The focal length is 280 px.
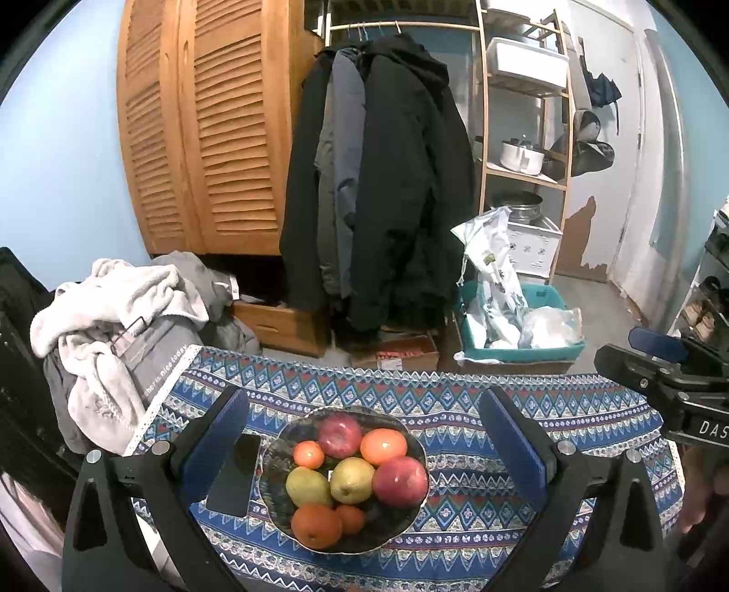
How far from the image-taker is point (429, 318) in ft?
3.16

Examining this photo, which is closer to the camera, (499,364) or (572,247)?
(499,364)

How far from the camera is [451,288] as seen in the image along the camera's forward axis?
2.311ft

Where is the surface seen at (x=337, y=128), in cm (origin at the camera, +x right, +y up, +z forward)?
(-5.6, 39.2, 52.1)

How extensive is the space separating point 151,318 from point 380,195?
541 mm

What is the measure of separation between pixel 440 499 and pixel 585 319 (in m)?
1.43

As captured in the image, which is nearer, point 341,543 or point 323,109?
point 341,543

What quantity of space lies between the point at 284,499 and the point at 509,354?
558mm

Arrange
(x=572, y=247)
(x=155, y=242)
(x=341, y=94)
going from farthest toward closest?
(x=572, y=247), (x=155, y=242), (x=341, y=94)

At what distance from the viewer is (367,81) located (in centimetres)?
47.7

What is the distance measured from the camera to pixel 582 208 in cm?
125.7

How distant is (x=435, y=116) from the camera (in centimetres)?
53.2

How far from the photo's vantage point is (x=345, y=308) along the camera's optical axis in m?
0.78

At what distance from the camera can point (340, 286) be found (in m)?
0.71

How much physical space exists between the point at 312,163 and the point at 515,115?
0.82m

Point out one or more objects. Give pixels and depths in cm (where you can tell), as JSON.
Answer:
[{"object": "largest", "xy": [317, 526], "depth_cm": 24.7}, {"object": "patterned tablecloth", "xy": [524, 524]}]

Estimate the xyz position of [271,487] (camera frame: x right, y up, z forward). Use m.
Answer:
(-0.143, -0.284, 0.355)

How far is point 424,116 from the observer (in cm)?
52.1
